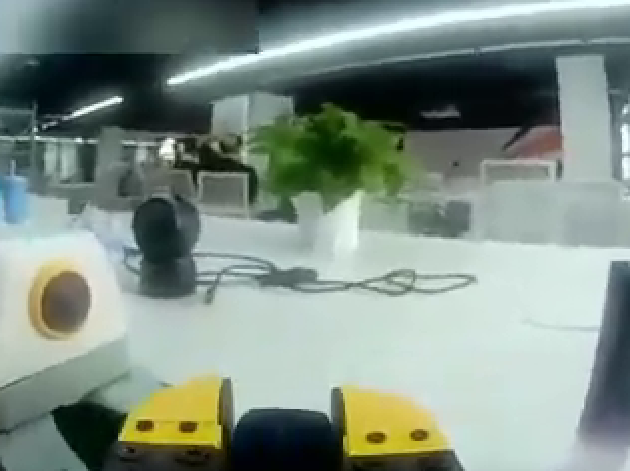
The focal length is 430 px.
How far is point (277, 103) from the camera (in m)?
4.986
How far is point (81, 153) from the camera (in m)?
4.880
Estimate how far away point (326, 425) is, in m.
0.086
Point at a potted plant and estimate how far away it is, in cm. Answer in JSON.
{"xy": [330, 157], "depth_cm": 83.0}
